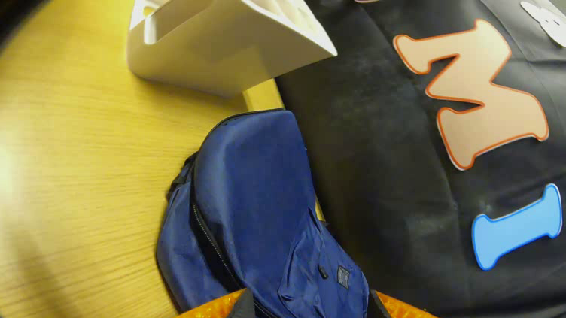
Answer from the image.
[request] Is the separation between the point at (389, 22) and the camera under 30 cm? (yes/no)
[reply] no
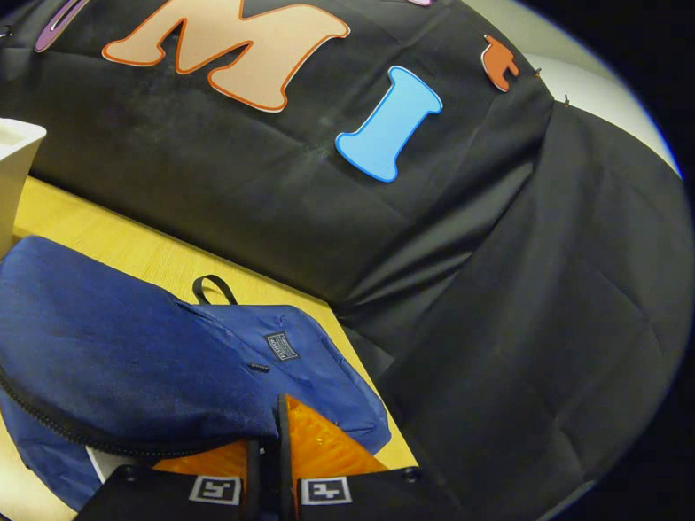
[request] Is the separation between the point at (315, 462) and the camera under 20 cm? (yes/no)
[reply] yes
